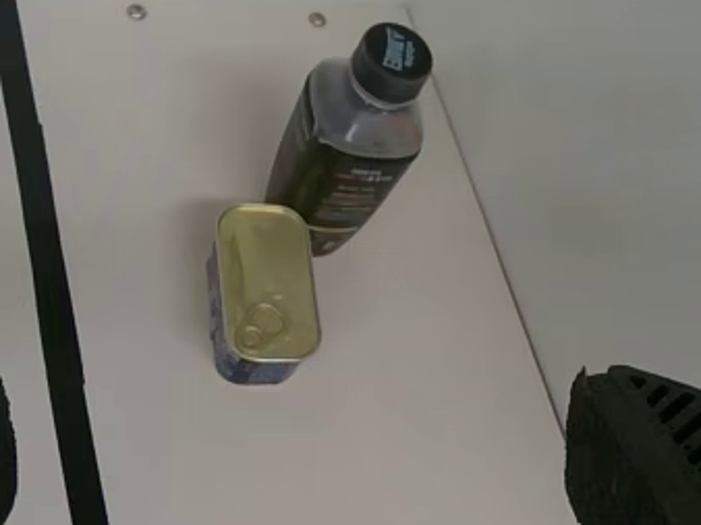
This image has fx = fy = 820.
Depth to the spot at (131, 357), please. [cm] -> 47.2
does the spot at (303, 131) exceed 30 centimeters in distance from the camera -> Yep.
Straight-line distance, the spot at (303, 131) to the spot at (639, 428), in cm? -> 38.6
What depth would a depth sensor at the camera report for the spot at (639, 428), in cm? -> 9.5
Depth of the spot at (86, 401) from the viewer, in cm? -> 45.0
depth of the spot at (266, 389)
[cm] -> 49.1
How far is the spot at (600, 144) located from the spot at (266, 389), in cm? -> 25.5
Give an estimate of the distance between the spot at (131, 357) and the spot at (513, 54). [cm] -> 33.1
